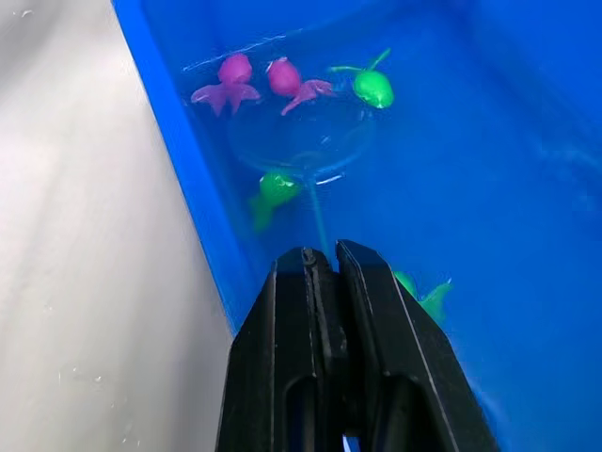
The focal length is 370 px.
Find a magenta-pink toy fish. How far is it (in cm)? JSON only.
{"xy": [235, 72], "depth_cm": 19.2}
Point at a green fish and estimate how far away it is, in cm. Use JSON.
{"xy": [278, 188], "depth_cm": 17.2}
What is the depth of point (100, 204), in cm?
21.9
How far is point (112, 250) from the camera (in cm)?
20.6
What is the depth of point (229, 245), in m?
0.099
